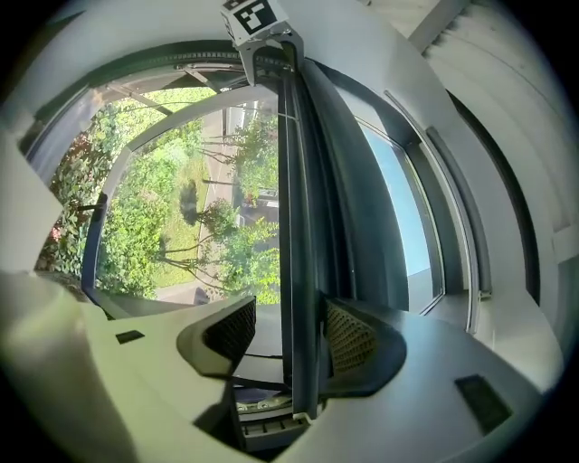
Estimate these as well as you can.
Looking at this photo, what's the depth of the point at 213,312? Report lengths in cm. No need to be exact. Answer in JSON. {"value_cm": 6}
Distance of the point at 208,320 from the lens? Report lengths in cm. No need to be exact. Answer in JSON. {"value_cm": 5}
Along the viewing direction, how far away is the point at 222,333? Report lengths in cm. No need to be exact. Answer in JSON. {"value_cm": 6}
